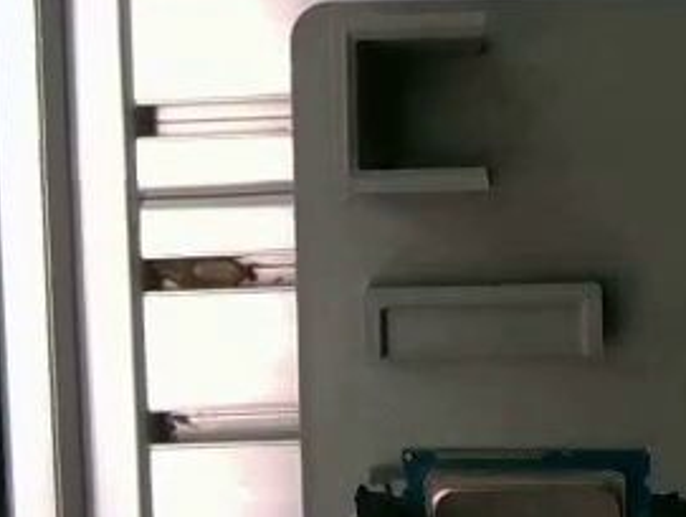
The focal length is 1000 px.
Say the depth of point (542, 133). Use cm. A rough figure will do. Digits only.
25

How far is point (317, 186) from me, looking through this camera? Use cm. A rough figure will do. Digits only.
25

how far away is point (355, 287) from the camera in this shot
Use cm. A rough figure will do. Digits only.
26

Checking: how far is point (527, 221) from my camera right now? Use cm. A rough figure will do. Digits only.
25

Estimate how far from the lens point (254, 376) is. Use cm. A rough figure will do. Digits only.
27

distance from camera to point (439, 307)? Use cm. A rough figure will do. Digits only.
25

